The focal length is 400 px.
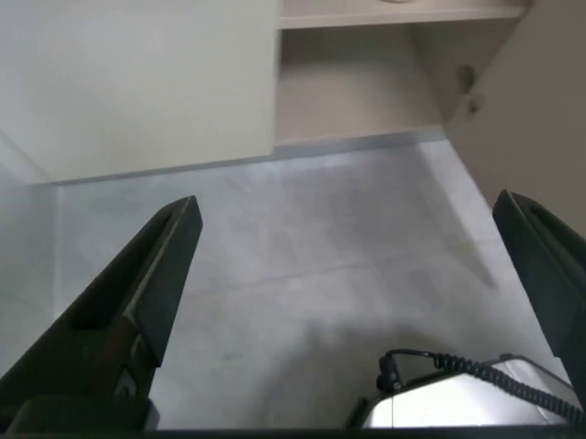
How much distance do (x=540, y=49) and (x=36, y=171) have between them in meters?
0.80

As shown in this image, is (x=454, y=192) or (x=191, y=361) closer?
(x=191, y=361)

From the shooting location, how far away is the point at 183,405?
0.70 metres

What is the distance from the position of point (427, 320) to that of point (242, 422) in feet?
1.31

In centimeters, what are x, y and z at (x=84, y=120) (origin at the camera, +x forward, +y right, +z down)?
(58.1, -29.2, -14.1)

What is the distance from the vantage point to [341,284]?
800mm

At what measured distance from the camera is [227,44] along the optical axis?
1.668ft

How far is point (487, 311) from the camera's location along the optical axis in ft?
2.63

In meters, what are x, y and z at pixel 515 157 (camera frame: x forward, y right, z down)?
(0.660, 0.384, -0.107)

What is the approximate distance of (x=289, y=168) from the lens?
2.941 ft

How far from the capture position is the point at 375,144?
901 mm

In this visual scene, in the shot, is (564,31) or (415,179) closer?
(564,31)

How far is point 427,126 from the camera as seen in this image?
80.4cm

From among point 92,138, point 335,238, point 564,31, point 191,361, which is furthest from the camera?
point 335,238

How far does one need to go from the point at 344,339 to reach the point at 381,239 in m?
0.23

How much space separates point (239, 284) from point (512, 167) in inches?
21.45

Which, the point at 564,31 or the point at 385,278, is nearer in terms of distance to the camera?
the point at 564,31

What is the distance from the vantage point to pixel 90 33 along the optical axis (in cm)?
45.5

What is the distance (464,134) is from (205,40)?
0.52m

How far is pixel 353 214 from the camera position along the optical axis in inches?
34.02

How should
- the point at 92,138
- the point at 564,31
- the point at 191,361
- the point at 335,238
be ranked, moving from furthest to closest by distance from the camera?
the point at 335,238
the point at 191,361
the point at 92,138
the point at 564,31

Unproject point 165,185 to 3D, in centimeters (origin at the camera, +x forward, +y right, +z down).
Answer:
(84.7, -26.2, -7.1)

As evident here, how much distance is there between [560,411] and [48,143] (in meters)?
0.81
